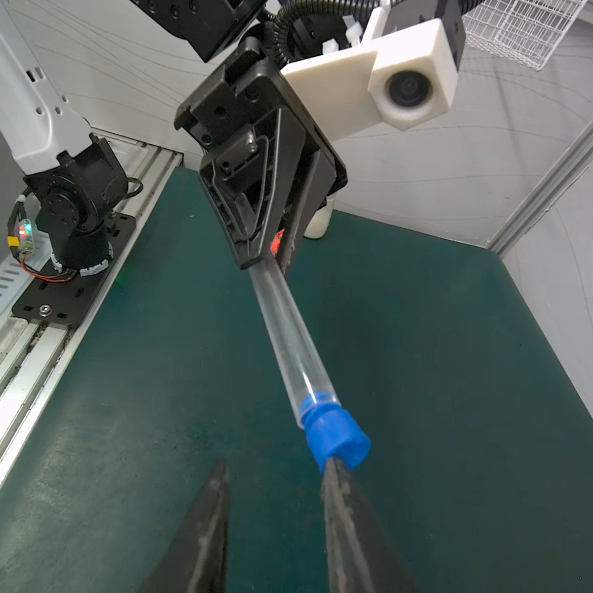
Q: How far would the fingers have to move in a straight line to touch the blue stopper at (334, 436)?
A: 2.0 centimetres
